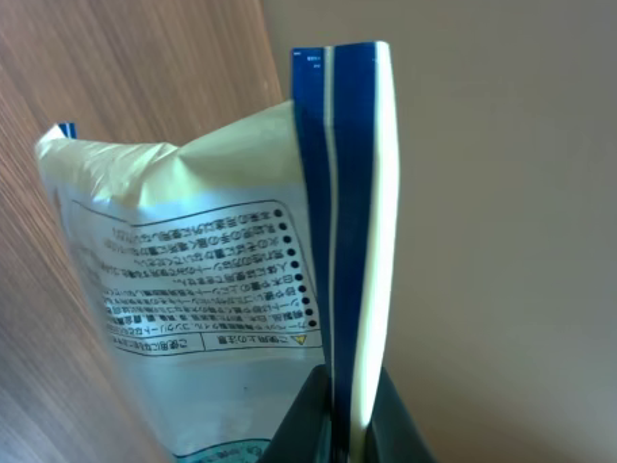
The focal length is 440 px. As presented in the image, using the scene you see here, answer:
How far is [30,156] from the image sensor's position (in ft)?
1.22

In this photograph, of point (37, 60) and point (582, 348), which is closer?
point (37, 60)

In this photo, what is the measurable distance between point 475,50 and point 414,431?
518mm

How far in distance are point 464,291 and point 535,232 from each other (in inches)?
6.42

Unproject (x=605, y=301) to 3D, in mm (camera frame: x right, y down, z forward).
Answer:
(411, 97, 566)

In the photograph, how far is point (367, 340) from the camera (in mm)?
78

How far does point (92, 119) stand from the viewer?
0.41 m

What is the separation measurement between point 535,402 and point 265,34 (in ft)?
2.46

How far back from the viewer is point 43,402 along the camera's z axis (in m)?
0.40

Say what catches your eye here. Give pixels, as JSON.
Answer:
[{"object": "snack packet", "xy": [190, 286]}]

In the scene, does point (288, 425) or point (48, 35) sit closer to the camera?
point (288, 425)

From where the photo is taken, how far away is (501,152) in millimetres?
536

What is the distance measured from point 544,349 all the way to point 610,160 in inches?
13.39

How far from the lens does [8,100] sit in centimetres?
35.4

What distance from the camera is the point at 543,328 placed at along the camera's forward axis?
648mm

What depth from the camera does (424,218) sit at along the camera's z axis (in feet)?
2.13

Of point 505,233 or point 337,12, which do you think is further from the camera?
point 505,233

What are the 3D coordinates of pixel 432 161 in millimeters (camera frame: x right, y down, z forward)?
(172, -96, 593)
